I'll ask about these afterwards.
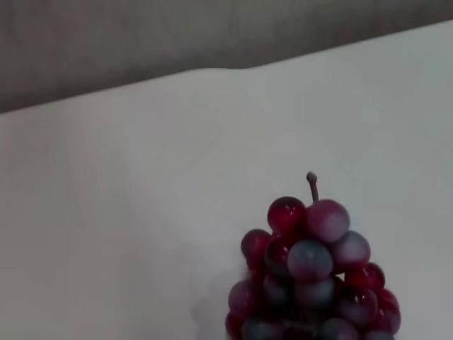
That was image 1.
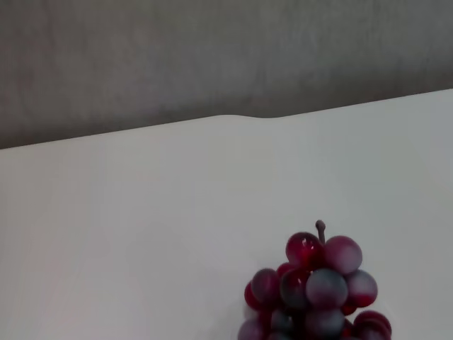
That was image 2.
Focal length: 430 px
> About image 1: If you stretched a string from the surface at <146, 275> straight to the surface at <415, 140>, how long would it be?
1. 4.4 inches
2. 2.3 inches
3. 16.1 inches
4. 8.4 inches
4
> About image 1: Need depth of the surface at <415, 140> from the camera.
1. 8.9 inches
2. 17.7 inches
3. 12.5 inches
3
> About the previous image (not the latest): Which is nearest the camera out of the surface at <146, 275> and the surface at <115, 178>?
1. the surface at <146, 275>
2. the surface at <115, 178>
1
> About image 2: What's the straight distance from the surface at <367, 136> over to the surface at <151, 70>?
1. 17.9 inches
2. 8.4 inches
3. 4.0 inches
2
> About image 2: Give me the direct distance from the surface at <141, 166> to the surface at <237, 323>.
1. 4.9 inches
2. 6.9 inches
2
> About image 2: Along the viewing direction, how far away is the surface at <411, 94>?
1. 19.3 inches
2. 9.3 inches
1
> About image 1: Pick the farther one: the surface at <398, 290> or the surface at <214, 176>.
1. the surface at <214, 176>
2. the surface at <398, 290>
1
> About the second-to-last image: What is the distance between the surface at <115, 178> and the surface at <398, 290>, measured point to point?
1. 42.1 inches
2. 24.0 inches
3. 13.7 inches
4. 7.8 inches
4
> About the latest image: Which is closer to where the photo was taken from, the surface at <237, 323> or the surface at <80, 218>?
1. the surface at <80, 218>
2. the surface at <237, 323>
2
